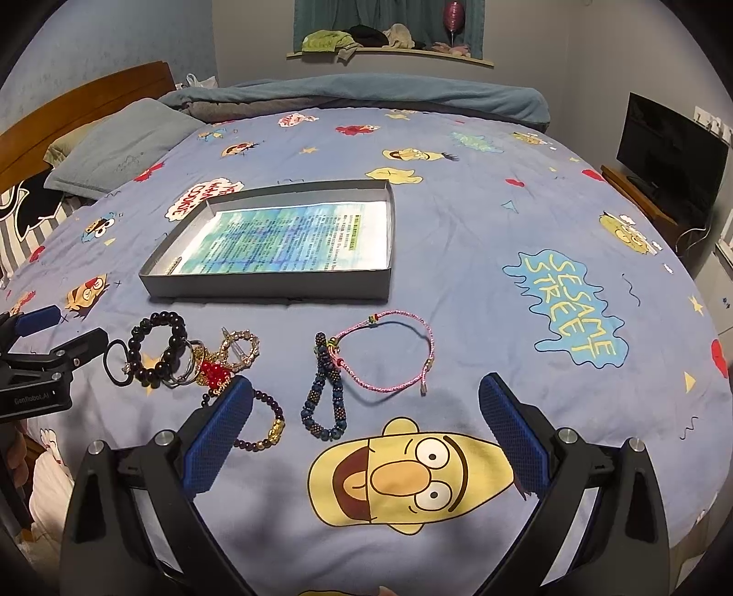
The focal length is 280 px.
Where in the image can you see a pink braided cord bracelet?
(389,351)

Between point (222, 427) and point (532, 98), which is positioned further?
point (532, 98)

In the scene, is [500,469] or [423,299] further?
[423,299]

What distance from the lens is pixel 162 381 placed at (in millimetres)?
205

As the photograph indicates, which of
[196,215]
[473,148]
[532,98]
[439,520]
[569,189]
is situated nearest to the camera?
[439,520]

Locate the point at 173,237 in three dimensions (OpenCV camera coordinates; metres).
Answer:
(-0.265, -0.088, 0.324)

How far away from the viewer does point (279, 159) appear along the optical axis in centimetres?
55.9

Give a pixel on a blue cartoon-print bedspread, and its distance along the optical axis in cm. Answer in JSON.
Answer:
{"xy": [527, 219], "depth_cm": 35.0}

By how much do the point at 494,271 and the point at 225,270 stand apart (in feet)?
0.987

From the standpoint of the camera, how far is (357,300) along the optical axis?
0.838 feet

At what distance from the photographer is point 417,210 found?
0.363 metres

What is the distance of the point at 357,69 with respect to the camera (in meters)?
1.650

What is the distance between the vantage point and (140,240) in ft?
1.218

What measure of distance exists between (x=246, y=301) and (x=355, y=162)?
0.376m

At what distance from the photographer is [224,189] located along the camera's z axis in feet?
1.542

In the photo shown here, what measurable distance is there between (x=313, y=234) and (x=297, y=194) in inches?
3.54

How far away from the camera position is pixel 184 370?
0.211 meters

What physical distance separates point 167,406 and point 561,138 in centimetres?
276.6

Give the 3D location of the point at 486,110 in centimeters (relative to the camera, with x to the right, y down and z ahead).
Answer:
(49.8, -76.9, 86.9)
